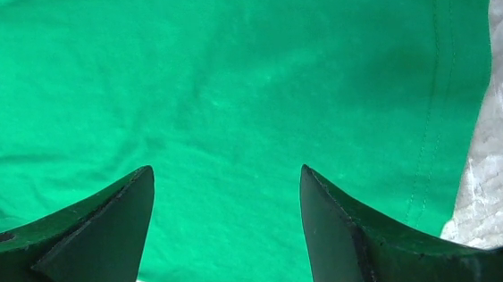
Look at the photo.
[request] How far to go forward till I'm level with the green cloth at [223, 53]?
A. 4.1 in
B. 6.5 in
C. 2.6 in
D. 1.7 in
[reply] C
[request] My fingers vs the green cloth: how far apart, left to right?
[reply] left by 0.1 in
